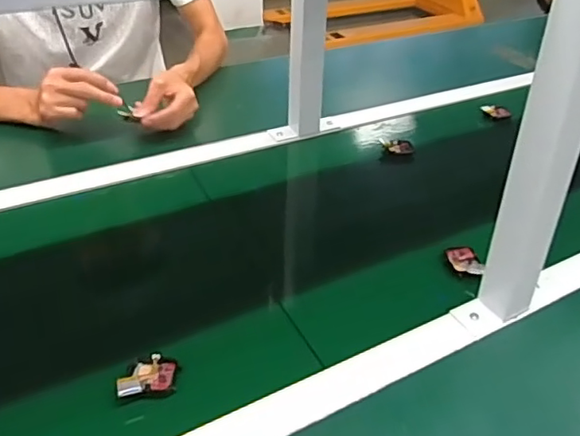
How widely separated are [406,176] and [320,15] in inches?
11.35

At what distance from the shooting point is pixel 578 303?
61.0cm

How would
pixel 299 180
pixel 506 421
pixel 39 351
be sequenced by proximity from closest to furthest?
pixel 506 421 < pixel 299 180 < pixel 39 351

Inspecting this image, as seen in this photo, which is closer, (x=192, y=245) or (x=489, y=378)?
(x=489, y=378)

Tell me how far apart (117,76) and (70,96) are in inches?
11.49

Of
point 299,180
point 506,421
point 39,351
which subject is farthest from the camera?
point 39,351

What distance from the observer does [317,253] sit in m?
1.008

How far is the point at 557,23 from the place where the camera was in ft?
1.406

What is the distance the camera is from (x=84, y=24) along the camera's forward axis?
3.258ft

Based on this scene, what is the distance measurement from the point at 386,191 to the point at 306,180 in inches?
5.24

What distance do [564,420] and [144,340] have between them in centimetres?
105.4

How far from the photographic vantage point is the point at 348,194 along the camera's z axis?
3.101ft

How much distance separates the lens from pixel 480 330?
0.584 m

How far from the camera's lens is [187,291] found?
1399 millimetres

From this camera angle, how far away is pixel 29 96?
33.55 inches

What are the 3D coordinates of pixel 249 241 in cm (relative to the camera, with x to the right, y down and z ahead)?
(-9.3, 4.9, 137.2)

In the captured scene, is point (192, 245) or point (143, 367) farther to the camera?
point (192, 245)

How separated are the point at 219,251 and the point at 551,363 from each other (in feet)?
3.095

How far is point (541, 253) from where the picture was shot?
543 mm

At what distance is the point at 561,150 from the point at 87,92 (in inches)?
25.17

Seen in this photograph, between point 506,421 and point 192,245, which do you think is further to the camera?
point 192,245

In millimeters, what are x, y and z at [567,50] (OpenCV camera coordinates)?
(222, -133, 428)

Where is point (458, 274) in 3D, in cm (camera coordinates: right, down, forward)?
(19.1, 6.0, 64.6)
